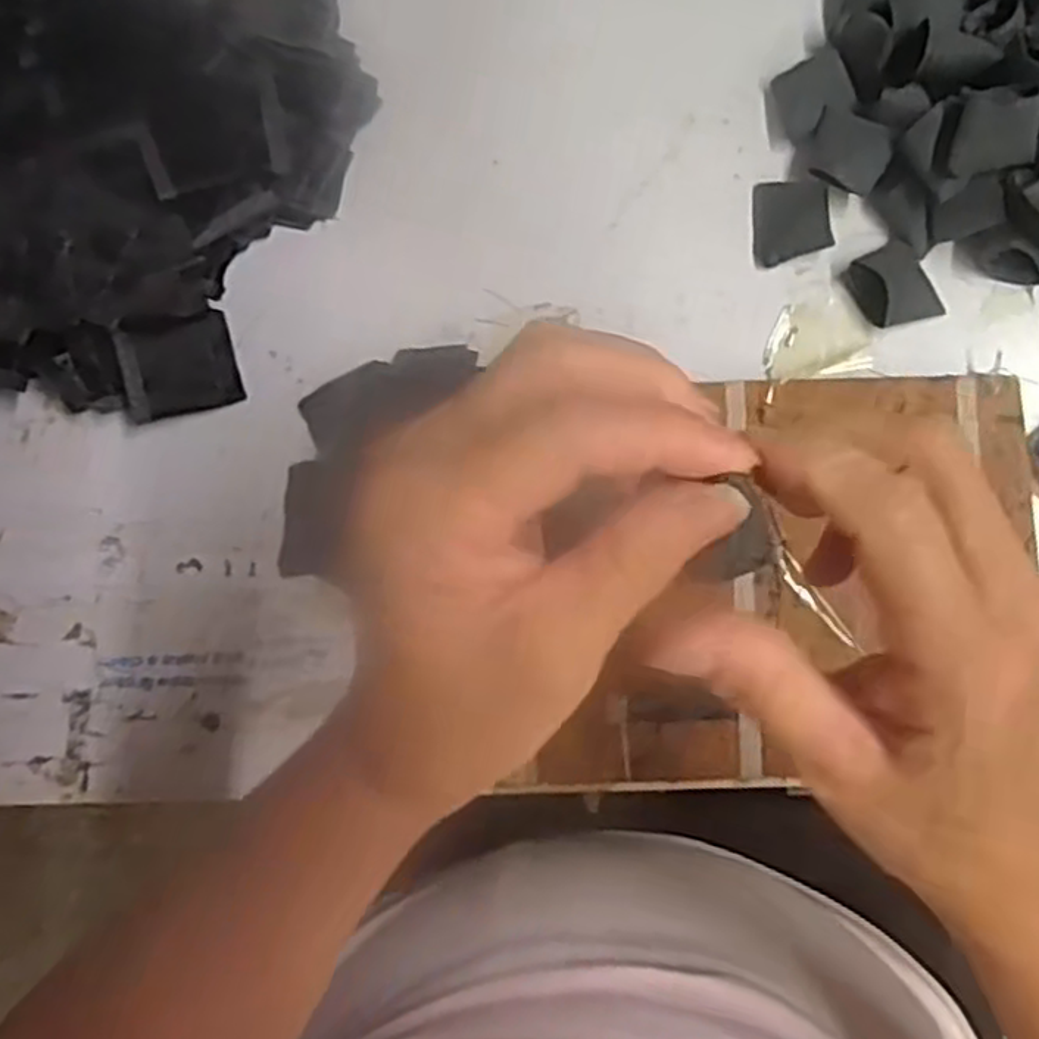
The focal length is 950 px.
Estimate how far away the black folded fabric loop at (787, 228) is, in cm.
47.0
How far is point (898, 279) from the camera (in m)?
0.45
